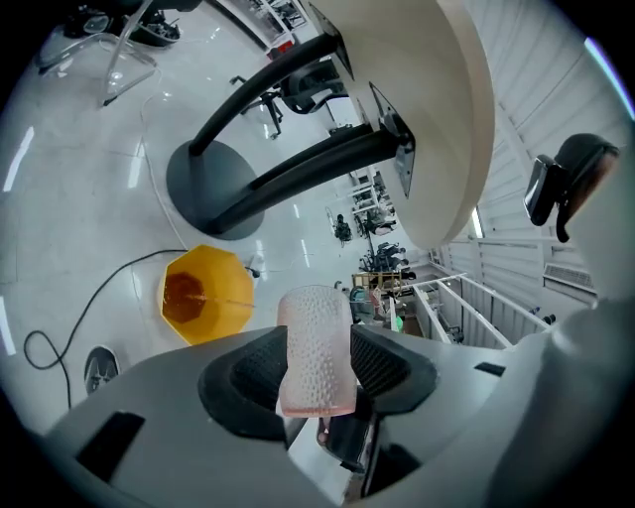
Q: At what distance from the camera does the surface at (365, 148) appear? [mm]
A: 295
Q: what's the real distance the surface at (297, 257) to the surface at (327, 185)
[mm]
A: 1948
Q: When you look at this picture and think about how far things are from the camera, which would you say is nearer, the surface at (207, 219) or the surface at (297, 257)?
A: surface at (207, 219)
Q: At what distance from the camera does the surface at (327, 185) appear? [mm]
A: 2540
Q: the surface at (427, 223) vs the surface at (273, 149), which is further away
A: surface at (273, 149)
Q: does the camera sit more than 1100 millimetres from the surface at (243, 186)
Yes or no?
A: no
